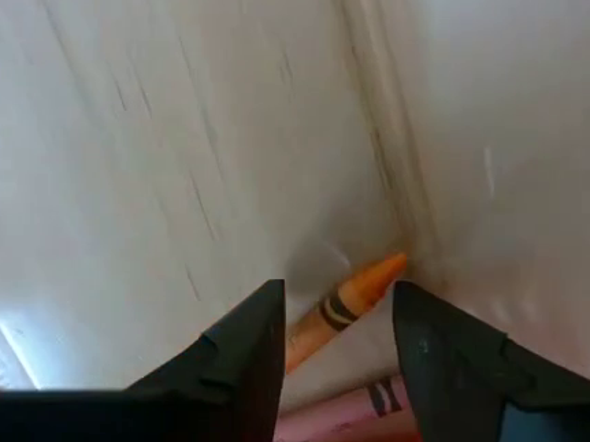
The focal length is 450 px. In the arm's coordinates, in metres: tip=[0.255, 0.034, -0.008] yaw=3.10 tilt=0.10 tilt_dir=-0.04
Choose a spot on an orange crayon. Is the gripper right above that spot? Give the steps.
Orange crayon: pixel (348, 304)
Going straight down, the gripper lands at: (342, 300)
Gap right in the picture ≈ 0.002 m
Gap up in the picture ≈ 0.000 m
Picture right, in the arm's axes = (cos(yaw), sin(yaw)) = (cos(3.10), sin(3.10)) = (-0.999, 0.042)
Picture up, in the arm's axes = (-sin(yaw), cos(yaw)) = (-0.042, -0.999)
Move = gap right × picture right + gap up × picture up = 0.002 × (-0.999, 0.042) + 0.000 × (-0.042, -0.999) = (-0.002, 0.000) m
Target = tip + move = (0.255, 0.034) + (-0.002, 0.000) = (0.253, 0.034) m
Distance to move = √((-0.002)² + 0.000²) = 0.002 m
Lined up (within 0.02 m)? 0.002 < 0.02, so yes
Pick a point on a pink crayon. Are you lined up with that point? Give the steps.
Pink crayon: pixel (341, 413)
Going straight down, the gripper lands at: (342, 300)
Gap right in the picture ≈ 0.002 m
Gap up in the picture ≈ -0.037 m
Picture right, in the arm's axes = (cos(yaw), sin(yaw)) = (cos(3.10), sin(3.10)) = (-0.999, 0.042)
Picture up, in the arm's axes = (-sin(yaw), cos(yaw)) = (-0.042, -0.999)
Move = gap right × picture right + gap up × picture up = 0.002 × (-0.999, 0.042) + (-0.037) × (-0.042, -0.999) = (0.000, 0.037) m
Target = tip + move = (0.255, 0.034) + (0.000, 0.037) = (0.255, 0.071) m
Distance to move = √(0.000² + 0.037²) = 0.037 m
Lined up (within 0.02 m)? 0.037 ≥ 0.02, so no
